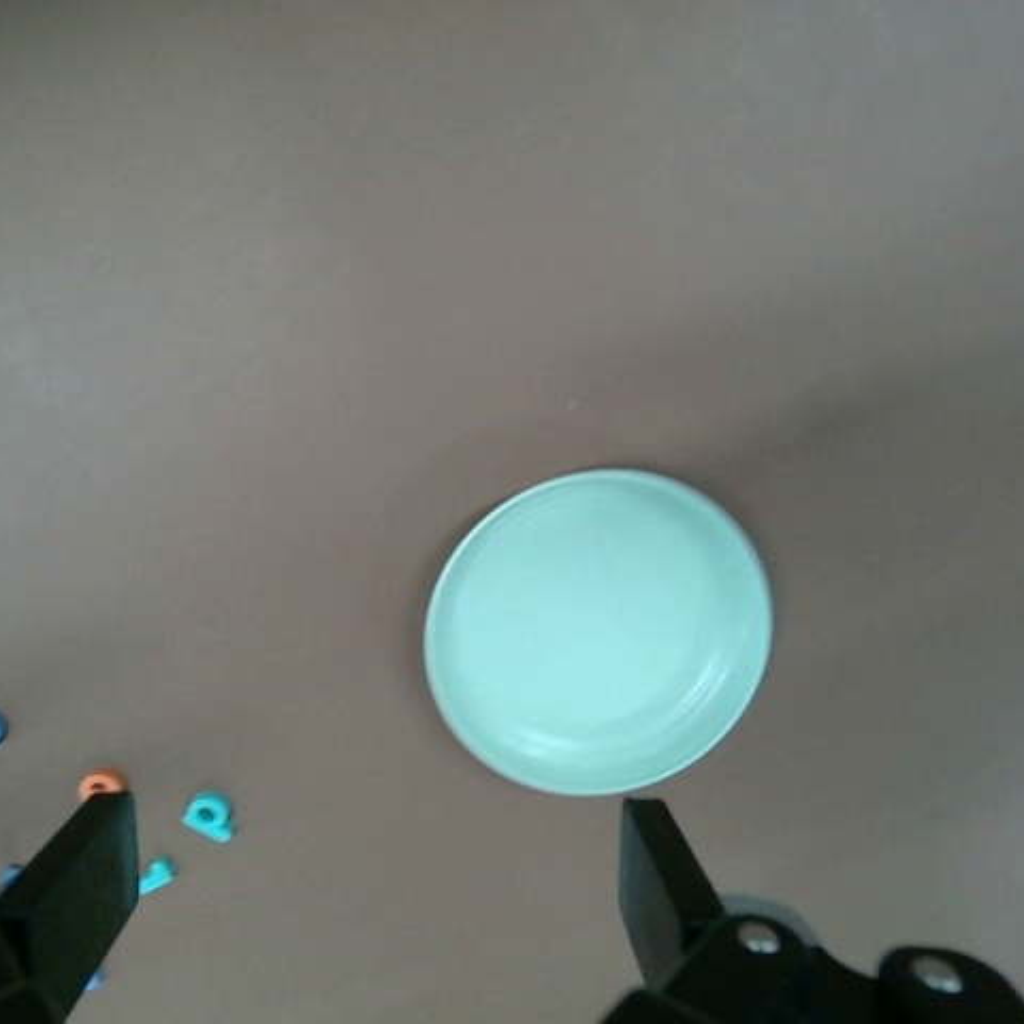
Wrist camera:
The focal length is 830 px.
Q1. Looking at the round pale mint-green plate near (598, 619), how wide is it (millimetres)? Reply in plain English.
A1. Approximately 199 mm.

